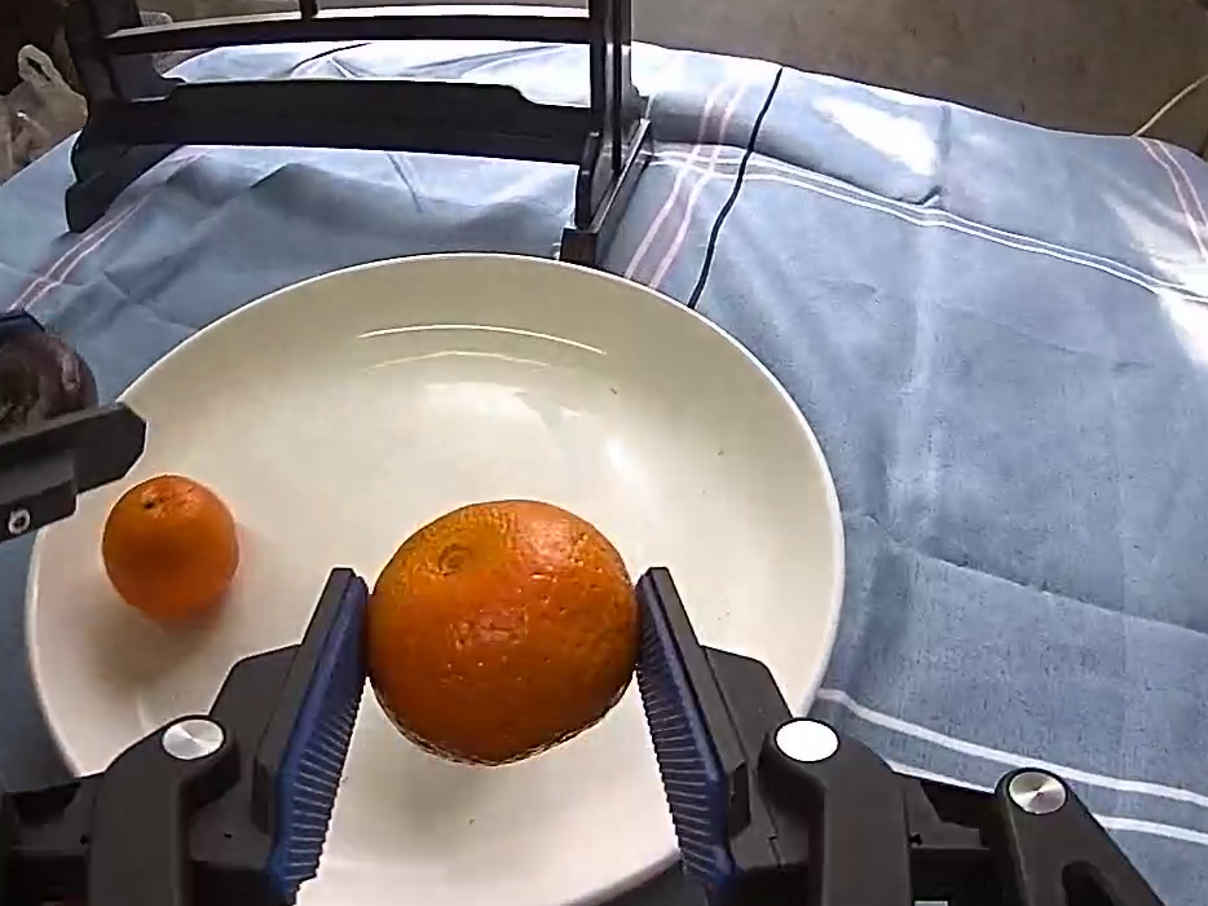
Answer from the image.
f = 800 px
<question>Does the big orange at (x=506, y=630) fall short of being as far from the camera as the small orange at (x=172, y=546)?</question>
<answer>yes</answer>
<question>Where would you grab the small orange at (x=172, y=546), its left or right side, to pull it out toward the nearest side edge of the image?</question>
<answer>left</answer>
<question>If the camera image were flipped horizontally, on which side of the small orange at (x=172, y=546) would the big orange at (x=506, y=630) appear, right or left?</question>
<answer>left</answer>
